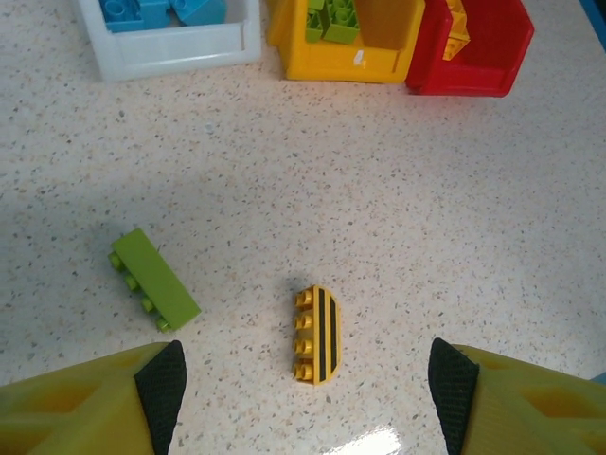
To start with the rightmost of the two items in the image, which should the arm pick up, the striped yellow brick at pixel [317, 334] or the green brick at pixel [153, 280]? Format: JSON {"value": "the striped yellow brick"}
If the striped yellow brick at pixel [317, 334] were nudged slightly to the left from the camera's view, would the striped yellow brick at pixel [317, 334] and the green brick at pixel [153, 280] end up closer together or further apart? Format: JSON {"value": "closer together"}
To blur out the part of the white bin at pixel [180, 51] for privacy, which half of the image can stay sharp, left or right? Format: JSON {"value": "right"}
